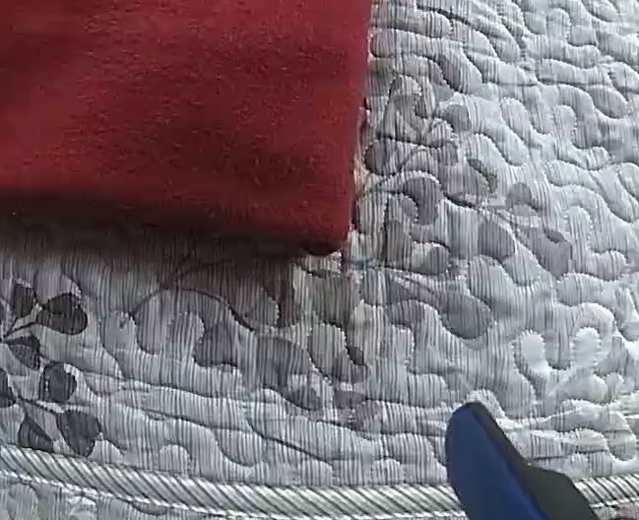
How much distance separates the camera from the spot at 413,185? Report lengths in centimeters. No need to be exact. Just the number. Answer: 30
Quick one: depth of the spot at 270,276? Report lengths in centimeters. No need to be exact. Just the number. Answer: 29
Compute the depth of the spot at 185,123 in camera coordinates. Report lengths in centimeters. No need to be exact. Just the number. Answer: 27
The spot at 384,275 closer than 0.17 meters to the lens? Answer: No.
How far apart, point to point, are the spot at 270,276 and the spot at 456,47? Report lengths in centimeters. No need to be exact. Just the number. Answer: 16
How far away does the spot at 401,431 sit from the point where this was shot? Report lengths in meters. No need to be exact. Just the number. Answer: 0.28
